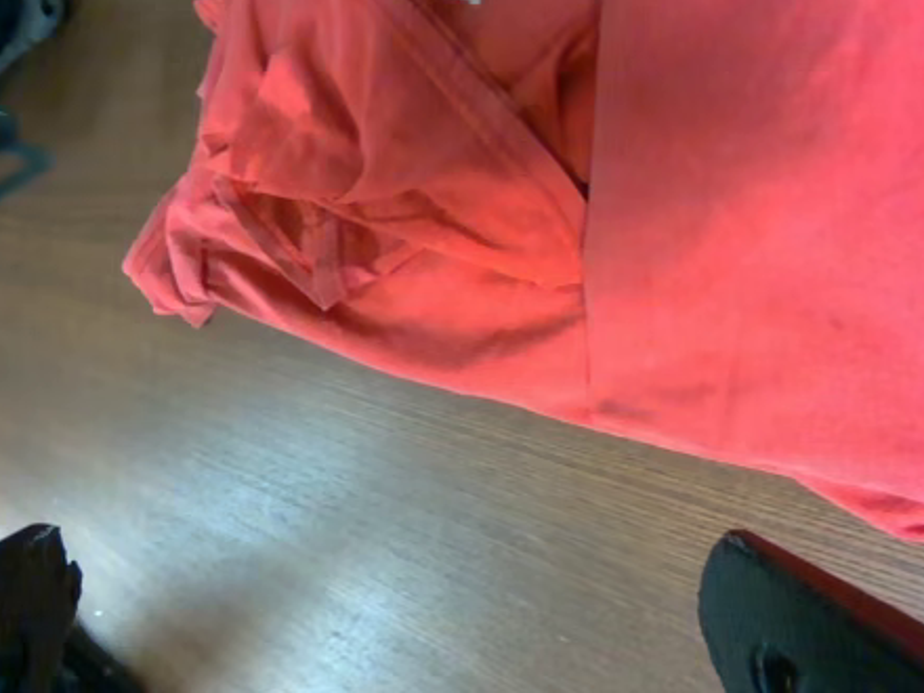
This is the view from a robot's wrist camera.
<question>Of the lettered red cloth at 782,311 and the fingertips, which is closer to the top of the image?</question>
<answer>The lettered red cloth at 782,311.</answer>
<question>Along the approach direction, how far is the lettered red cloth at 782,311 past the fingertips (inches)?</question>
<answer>4.6 inches.</answer>
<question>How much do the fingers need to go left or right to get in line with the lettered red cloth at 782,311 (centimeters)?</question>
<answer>12.0 centimeters to the right.</answer>
